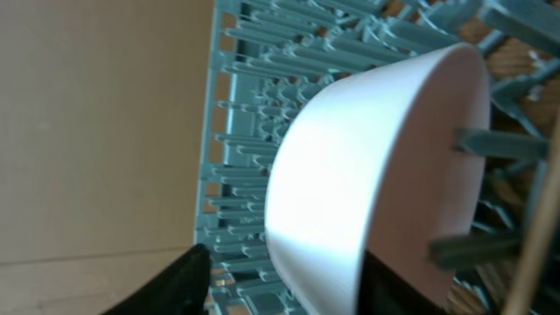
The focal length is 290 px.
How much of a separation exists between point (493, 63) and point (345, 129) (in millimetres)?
155

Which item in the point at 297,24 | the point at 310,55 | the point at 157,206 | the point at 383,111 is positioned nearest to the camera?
the point at 383,111

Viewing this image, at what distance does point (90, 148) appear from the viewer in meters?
0.497

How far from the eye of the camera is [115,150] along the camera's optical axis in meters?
0.516

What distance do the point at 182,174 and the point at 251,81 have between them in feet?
0.790

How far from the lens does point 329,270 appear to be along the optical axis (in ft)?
0.283

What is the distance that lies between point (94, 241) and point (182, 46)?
0.400m

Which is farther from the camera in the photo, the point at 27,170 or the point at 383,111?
the point at 27,170

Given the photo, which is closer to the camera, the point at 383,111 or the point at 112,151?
the point at 383,111

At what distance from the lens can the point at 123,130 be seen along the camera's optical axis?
51.6 cm

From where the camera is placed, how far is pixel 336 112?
0.100m

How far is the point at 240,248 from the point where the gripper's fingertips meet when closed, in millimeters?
424

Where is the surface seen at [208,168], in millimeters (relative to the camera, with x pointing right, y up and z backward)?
(-125, -18, -494)

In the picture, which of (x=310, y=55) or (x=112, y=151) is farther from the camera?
(x=112, y=151)

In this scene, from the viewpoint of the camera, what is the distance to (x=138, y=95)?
1.691 feet

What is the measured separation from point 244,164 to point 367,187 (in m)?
0.438

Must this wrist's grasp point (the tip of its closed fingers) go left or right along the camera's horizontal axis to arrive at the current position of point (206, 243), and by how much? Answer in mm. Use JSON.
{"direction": "left", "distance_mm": 133}

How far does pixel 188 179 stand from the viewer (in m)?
0.585

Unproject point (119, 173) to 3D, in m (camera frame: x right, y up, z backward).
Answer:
(-0.300, -0.029, -0.526)

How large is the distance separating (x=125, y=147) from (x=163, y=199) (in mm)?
125

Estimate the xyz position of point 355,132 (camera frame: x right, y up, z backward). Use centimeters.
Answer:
(2.3, 0.8, -8.8)

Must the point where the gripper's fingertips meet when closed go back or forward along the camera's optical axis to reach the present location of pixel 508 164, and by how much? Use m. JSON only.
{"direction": "forward", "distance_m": 0.067}

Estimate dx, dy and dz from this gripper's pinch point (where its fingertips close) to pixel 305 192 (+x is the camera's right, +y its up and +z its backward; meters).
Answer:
(0.009, 0.022, -0.002)

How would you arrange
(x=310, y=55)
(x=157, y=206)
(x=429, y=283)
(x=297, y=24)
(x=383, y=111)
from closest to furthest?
(x=383, y=111) → (x=429, y=283) → (x=310, y=55) → (x=297, y=24) → (x=157, y=206)

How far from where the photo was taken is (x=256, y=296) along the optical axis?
1.306 feet

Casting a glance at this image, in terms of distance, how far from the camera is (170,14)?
1.676ft

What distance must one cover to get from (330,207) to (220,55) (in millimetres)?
433
